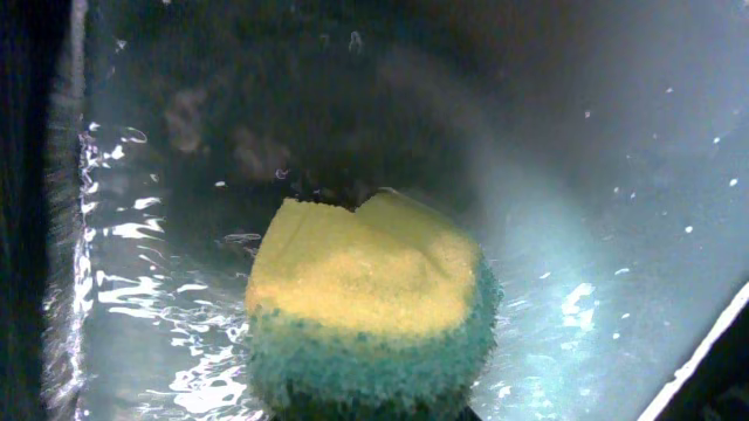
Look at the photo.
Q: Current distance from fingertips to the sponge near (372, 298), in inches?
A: about 1.4 inches
